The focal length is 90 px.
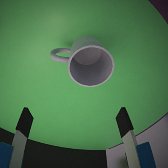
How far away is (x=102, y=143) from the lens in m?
0.657

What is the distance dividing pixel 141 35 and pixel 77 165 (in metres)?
0.981

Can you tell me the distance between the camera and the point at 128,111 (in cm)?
37.7

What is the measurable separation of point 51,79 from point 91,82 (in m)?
0.133

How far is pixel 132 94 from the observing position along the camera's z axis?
309 millimetres

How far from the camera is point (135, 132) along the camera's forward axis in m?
0.576

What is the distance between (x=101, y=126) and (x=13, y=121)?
0.517m

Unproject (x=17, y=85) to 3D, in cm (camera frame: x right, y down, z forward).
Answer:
(-22.2, 0.6, 25.7)

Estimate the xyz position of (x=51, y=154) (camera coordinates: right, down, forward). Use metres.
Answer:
(-0.264, 0.607, 0.607)

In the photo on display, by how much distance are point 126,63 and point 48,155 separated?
33.49 inches

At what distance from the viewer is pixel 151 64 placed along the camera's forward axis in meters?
0.235

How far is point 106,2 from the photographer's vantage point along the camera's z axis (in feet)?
0.458

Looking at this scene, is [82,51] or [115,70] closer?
[82,51]

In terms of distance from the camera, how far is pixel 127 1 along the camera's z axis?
0.135 metres

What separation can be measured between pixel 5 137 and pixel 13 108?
1.608ft

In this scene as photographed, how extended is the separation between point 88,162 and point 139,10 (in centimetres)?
107.7

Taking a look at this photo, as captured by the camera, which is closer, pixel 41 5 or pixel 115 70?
pixel 41 5

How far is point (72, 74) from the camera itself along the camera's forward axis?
6.03 inches

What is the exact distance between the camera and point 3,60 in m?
0.196

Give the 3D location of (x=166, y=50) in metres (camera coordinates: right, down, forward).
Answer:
(0.264, -0.105, 0.204)
